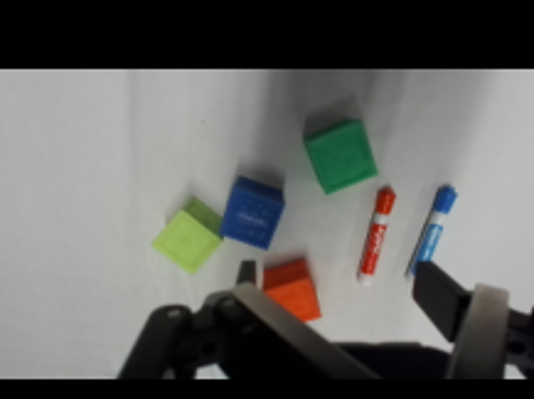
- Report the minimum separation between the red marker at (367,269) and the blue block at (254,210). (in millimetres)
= 113
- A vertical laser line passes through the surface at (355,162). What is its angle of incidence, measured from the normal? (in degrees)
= 1
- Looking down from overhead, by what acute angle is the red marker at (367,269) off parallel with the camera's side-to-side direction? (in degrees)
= 83
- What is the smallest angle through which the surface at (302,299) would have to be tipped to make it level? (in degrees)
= 3
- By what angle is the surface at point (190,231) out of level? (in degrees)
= 1
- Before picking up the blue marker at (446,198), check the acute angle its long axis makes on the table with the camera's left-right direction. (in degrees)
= 76
